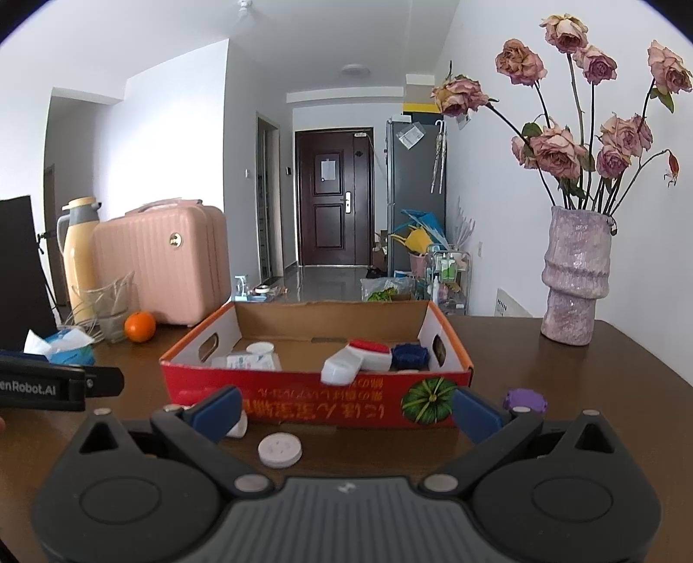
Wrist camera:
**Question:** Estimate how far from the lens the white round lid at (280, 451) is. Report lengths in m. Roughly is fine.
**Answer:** It's roughly 0.28 m from the lens.

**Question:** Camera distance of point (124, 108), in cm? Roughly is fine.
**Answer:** Estimated at 233 cm.

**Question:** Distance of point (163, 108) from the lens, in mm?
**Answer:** It's 2325 mm away.

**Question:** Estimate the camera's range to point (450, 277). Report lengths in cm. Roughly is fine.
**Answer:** That's 193 cm.

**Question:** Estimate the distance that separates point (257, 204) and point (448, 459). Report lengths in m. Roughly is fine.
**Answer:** ~3.66 m

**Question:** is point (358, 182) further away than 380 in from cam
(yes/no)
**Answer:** no

